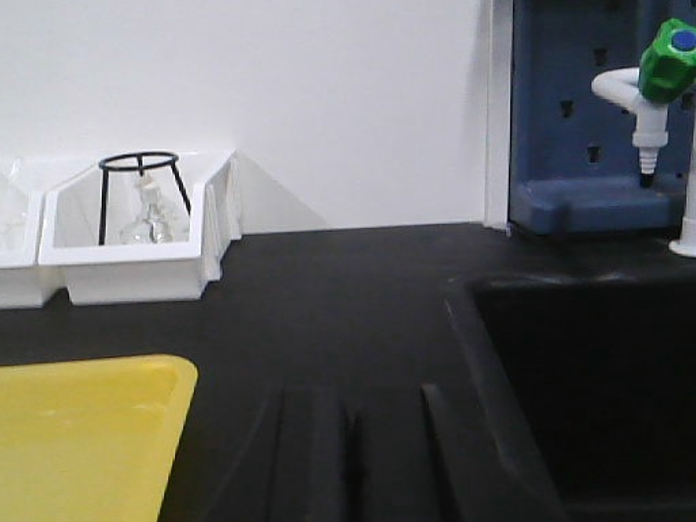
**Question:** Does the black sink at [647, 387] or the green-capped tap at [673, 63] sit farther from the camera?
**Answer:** It would be the black sink.

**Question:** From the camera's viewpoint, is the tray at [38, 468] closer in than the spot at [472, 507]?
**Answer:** no

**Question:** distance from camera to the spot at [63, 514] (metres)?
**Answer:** 0.372 m, roughly.

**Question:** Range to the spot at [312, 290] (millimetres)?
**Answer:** 644 mm.

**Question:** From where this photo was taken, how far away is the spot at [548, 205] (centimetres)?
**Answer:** The camera is 73.5 cm from the spot at [548, 205].

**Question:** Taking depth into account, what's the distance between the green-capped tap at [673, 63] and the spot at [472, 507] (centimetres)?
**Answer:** ~51.6 cm

